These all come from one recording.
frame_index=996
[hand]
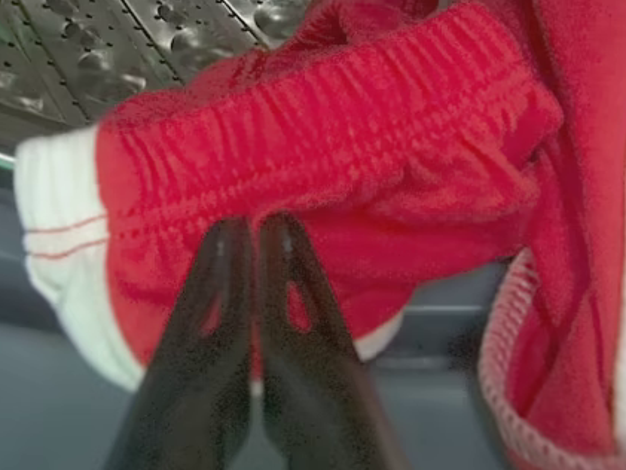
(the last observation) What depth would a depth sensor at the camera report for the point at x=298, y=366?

8 cm

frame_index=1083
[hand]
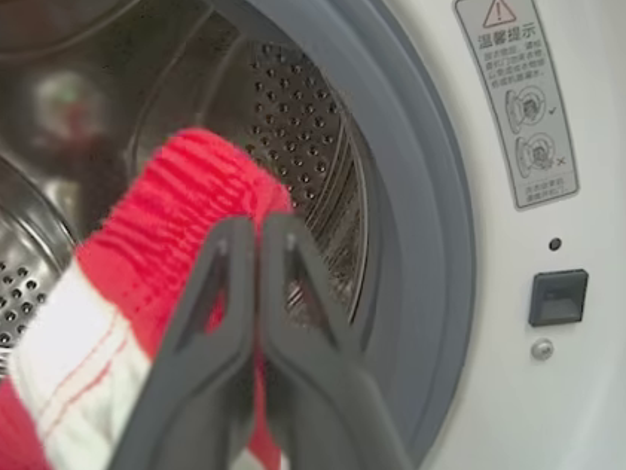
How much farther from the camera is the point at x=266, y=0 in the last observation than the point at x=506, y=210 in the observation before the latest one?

9 cm

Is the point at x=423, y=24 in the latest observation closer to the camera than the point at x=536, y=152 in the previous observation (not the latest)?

No

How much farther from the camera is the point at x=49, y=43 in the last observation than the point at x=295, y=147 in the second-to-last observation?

40 cm

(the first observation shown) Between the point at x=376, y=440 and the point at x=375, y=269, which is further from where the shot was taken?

The point at x=375, y=269

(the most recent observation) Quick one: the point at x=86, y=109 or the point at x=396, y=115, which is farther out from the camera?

The point at x=86, y=109

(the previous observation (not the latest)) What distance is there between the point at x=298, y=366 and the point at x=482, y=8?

7 cm

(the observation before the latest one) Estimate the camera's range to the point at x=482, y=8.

12 cm

